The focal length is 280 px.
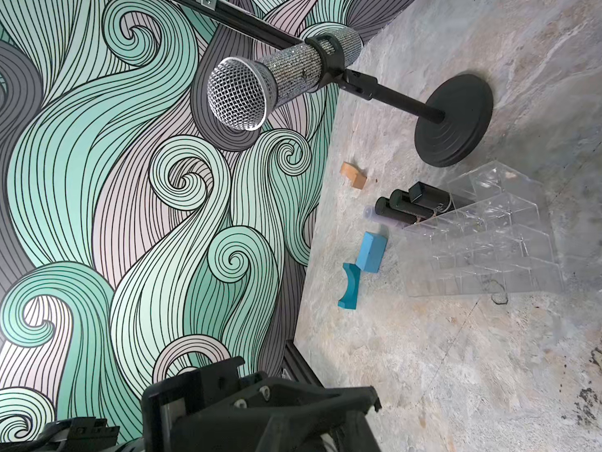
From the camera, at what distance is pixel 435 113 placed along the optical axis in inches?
13.36

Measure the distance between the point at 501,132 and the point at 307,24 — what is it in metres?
0.519

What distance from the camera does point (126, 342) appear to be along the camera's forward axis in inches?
23.69

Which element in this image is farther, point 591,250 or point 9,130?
point 9,130

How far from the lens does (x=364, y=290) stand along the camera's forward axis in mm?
471

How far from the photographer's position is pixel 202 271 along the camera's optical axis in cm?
64.5

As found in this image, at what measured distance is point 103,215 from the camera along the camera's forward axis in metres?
0.574

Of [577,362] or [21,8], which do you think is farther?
[21,8]

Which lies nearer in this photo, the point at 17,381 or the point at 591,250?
the point at 591,250

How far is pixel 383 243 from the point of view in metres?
0.432

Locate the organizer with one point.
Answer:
(509, 241)

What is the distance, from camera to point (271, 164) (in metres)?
0.688

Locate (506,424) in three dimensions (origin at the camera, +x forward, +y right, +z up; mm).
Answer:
(252, 192, -172)

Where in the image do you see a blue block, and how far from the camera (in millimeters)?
[371,251], 438 millimeters

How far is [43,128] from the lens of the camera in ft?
1.758

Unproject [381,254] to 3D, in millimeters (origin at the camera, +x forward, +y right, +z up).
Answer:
(435, 130, -42)

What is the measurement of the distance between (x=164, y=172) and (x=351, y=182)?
0.401 meters

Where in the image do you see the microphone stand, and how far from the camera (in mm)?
[454, 121], 328 mm

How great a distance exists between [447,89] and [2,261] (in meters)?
0.781

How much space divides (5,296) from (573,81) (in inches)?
33.93
